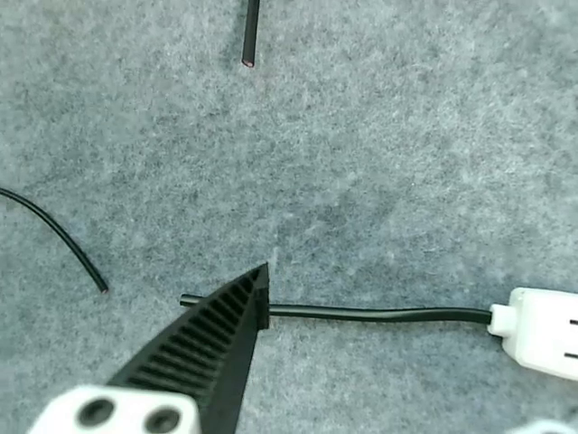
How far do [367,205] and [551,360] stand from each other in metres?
0.09

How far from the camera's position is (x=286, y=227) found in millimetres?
180

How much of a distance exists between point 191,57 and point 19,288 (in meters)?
0.14

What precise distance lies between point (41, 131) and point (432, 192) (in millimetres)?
188

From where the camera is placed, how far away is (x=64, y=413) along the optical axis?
0.230 ft

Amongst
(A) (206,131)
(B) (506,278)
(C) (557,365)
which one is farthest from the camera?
(A) (206,131)

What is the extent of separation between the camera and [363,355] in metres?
0.17

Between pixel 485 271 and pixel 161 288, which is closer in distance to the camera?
pixel 485 271

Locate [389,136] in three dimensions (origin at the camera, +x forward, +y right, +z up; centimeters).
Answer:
(17.3, 4.3, 3.4)

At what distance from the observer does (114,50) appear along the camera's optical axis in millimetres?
198

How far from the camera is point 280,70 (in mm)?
182

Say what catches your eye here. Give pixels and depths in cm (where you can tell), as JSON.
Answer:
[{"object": "black cord", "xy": [370, 313]}, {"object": "white outlet socket", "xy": [542, 329], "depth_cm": 14.7}]

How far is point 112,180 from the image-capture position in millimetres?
196

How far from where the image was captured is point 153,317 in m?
0.19

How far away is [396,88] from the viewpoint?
17.4cm

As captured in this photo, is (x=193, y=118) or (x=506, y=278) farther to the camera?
(x=193, y=118)

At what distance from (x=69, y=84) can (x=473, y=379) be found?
0.746ft

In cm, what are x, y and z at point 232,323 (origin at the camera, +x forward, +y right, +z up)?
(11.0, -1.5, -2.9)
